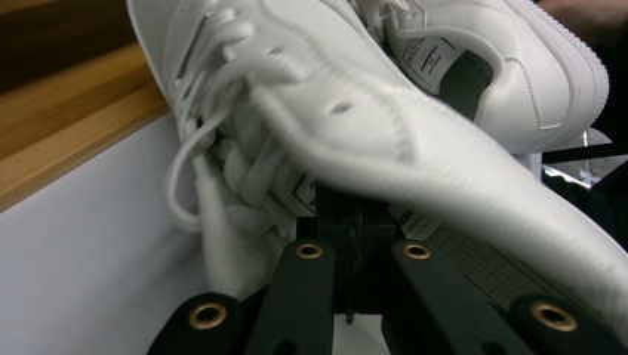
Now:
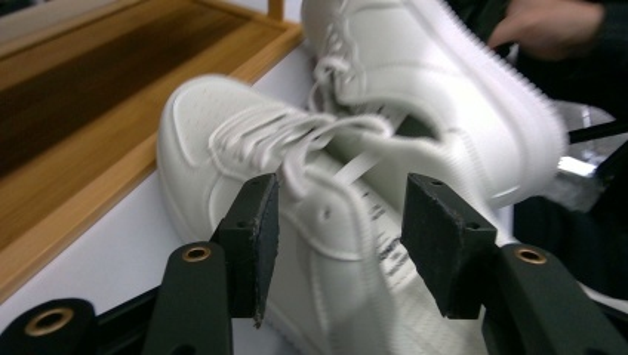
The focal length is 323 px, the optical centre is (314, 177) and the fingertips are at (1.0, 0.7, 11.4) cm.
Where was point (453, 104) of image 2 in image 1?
[511, 39]
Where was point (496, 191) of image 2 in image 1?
[542, 124]
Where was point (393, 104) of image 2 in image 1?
[451, 38]
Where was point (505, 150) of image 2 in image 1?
[556, 85]
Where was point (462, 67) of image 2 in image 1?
[518, 13]
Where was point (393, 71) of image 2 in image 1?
[454, 9]
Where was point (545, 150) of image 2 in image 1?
[591, 92]
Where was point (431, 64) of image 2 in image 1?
[490, 5]
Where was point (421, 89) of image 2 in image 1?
[480, 25]
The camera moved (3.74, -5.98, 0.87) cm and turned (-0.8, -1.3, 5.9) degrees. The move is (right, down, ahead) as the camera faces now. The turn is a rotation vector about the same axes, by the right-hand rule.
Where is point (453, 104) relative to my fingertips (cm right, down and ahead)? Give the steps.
In image 1: (511, 39)
Lens distortion: small
Corrected for the turn = (511, 39) rotated by (0.8, 1.3, -5.9) degrees = (507, 11)
Parallax in y = 11 − 104 = -93 px
Pixels from centre = 11 − 177 = -166 px
Depth = (focal length × move down − pixels from centre × move ahead) ÷ parallax = (323 × (-5.98) − (-166) × 0.87) ÷ (-93) = (-1931.54 − (-144.42)) ÷ (-93) = -1787.12 ÷ (-93) = 19.2 cm
Right of the camera ≈ 8.4 cm
Down from the camera ≈ -4.4 cm
Offset = (right, down, depth) − fingertips = (8.4, -4.4, 19.2) − (1.0, 0.7, 11.4) = (7.4, -5.1, 7.8) cm
Between the fingers? no
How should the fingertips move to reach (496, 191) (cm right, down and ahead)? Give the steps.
In image 1: (542, 124)
Lens distortion: small
Corrected for the turn = (542, 124) rotated by (0.8, 1.3, -5.9) degrees = (547, 94)
Parallax in y = 94 − 191 = -97 px
Pixels from centre = 94 − 177 = -83 px
Depth = (focal length × move down − pixels from centre × move ahead) ÷ parallax = (323 × (-5.98) − (-83) × 0.87) ÷ (-97) = (-1931.54 − (-72.21)) ÷ (-97) = -1859.33 ÷ (-97) = 19.2 cm
Right of the camera ≈ 11.0 cm
Down from the camera ≈ 0.8 cm
Offset = (right, down, depth) − fingertips = (11.0, 0.8, 19.2) − (1.0, 0.7, 11.4) = (10.0, 0.1, 7.8) cm
Between the fingers? no
